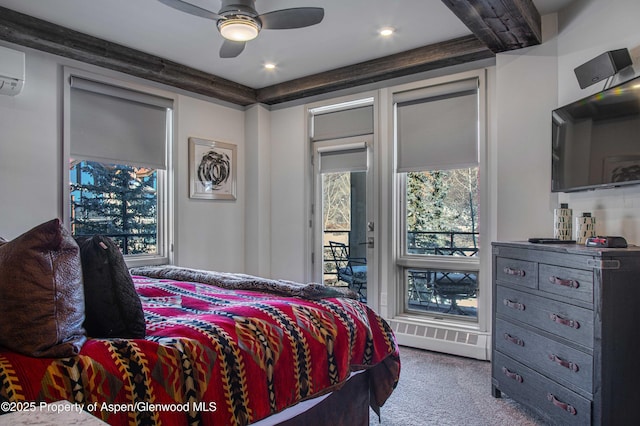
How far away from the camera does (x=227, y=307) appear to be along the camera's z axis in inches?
69.1

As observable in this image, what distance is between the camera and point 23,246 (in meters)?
1.08

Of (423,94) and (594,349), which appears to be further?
(423,94)

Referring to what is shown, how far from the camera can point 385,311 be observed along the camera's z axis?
395 centimetres

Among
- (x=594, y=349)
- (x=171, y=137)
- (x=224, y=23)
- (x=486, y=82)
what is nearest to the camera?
(x=594, y=349)

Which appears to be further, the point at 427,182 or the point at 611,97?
the point at 427,182

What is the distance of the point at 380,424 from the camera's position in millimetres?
2309

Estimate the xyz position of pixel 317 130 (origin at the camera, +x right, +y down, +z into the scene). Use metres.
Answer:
(-0.03, -0.89, 4.48)

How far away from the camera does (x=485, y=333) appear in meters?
3.42

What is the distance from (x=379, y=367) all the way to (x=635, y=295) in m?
1.24

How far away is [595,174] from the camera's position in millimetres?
2350

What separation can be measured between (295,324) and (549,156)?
7.40 feet

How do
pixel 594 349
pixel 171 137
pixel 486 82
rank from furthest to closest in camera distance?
pixel 171 137 → pixel 486 82 → pixel 594 349

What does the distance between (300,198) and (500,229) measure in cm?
211

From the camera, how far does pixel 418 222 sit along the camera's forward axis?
3898 millimetres

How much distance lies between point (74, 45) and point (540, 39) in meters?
3.41

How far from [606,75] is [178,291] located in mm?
2634

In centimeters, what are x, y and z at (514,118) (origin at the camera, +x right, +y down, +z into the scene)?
(144, -70, 308)

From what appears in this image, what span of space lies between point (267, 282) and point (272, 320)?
52 centimetres

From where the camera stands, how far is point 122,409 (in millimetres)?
1130

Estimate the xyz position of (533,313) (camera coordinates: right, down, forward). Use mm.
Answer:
(1201, 565, 2336)

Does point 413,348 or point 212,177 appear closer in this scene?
point 413,348

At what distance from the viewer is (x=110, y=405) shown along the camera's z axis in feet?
3.67
